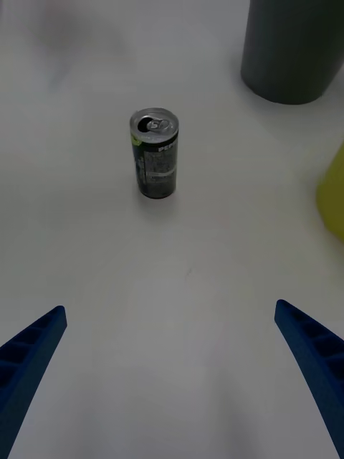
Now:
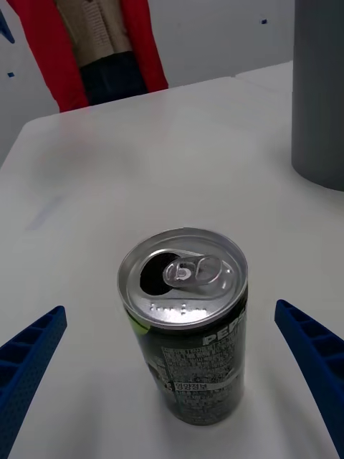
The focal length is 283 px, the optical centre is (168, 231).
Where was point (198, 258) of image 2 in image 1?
[160, 120]
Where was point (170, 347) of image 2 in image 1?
[147, 151]
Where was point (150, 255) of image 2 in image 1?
[142, 117]
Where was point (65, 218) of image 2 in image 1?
[74, 89]
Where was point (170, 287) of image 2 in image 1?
[149, 130]
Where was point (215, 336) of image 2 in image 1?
[163, 148]
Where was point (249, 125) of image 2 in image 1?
[222, 22]
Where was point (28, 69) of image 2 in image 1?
out of view
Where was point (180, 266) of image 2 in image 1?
[153, 123]
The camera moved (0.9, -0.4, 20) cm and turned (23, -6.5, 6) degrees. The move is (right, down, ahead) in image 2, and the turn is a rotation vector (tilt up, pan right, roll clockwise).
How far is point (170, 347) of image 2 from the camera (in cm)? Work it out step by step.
Same point in image 1: (147, 151)
Lens distortion: small
With the camera's turn undone = (147, 151) rotated by (-23, 6.5, -6) degrees = (178, 268)
Shift in y = 268 − 347 = -79 px
Pixels from centre = 268 − 231 = 37 px
Depth = (focal length × move down − pixels from centre × move ahead) ÷ shift = (283 × (-0.4) − 37 × 20) ÷ (-79) = (-113.2 − 740) ÷ (-79) = -853.2 ÷ (-79) = 10.8 cm
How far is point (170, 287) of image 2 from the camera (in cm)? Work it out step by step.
Same point in image 1: (149, 130)
Lens distortion: small
With the camera's turn undone = (149, 130) rotated by (-23, 6.5, -6) degrees = (178, 248)
Shift in y = 248 − 287 = -39 px
Pixels from centre = 248 − 231 = 17 px
Depth = (focal length × move down − pixels from centre × move ahead) ÷ shift = (283 × (-0.4) − 17 × 20) ÷ (-39) = (-113.2 − 340) ÷ (-39) = -453.2 ÷ (-39) = 11.6 cm
